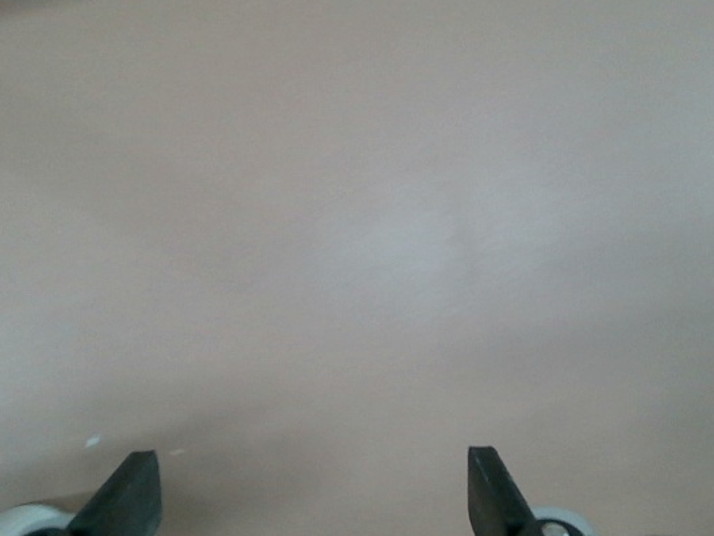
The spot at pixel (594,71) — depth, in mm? Roughly 462 mm.
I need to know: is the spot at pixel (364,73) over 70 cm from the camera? no
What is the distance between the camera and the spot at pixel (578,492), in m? Roughly 0.427 m from the viewpoint.
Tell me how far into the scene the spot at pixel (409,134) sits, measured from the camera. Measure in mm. Roughly 435 mm.
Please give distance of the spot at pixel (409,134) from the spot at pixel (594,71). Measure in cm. ~18.0 cm
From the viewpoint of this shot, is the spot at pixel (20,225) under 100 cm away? yes
